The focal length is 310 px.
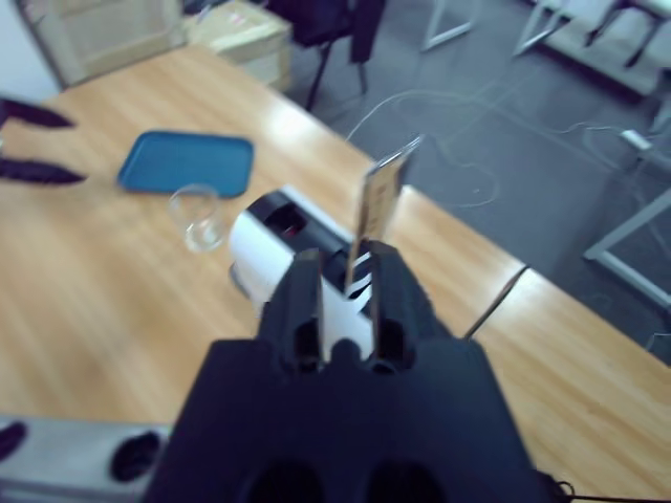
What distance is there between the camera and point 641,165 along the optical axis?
215.2 cm

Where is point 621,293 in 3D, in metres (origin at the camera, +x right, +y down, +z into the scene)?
(1.379, 0.140, 1.529)

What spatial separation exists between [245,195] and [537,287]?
57.8 cm

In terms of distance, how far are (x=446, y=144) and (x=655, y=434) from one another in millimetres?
1848

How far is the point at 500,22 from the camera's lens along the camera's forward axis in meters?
3.125

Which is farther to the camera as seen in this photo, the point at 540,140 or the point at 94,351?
the point at 540,140

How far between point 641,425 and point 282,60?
65.59 inches

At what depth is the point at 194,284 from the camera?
49.9 cm

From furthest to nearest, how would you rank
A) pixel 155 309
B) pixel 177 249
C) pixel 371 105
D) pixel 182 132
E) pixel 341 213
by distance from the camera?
pixel 371 105
pixel 182 132
pixel 341 213
pixel 177 249
pixel 155 309

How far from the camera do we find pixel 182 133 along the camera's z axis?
2.167 feet

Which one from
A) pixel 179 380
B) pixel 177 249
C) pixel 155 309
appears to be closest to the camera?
pixel 179 380

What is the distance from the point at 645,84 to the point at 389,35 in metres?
2.290

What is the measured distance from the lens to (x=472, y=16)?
2902mm

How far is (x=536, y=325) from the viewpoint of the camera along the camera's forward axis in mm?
534

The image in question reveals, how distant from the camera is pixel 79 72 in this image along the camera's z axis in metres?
0.823

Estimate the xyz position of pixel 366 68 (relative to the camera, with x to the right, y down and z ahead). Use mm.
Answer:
(166, -1485, 2337)

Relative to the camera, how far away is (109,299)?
1.542ft

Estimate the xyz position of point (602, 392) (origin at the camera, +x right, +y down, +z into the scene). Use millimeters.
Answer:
(409, 201, 486)

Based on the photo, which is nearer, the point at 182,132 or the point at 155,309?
the point at 155,309

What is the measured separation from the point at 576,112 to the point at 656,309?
1.688 metres

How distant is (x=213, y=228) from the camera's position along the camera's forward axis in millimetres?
554

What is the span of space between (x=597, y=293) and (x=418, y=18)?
2916mm

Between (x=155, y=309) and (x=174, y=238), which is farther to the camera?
(x=174, y=238)
